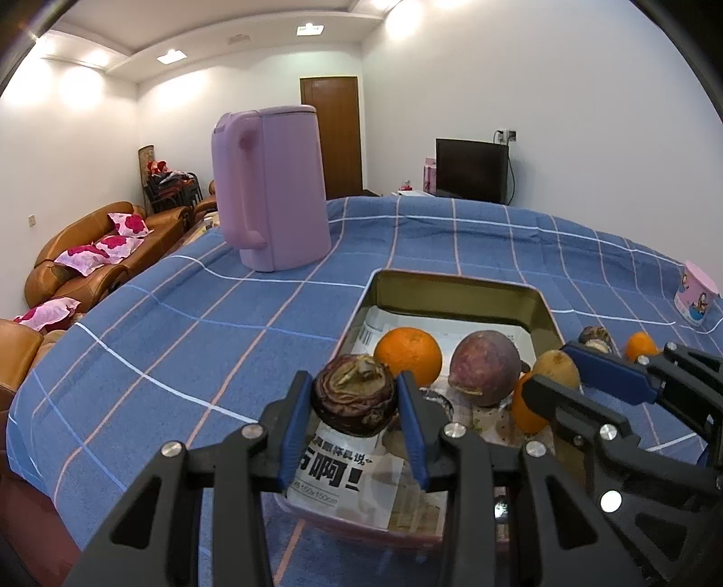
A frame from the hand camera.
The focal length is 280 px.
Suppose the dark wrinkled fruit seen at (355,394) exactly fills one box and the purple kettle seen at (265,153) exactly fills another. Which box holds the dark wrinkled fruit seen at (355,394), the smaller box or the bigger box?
the smaller box
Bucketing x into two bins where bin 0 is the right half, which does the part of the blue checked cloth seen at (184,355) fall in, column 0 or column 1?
column 1
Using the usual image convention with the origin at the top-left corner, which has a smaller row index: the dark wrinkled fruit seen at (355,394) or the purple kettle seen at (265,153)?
the purple kettle
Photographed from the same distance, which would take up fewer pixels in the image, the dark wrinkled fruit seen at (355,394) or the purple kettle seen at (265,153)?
the dark wrinkled fruit
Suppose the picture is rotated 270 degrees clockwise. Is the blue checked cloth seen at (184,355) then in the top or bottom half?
bottom
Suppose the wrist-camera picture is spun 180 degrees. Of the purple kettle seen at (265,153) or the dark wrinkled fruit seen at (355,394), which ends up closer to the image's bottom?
the purple kettle
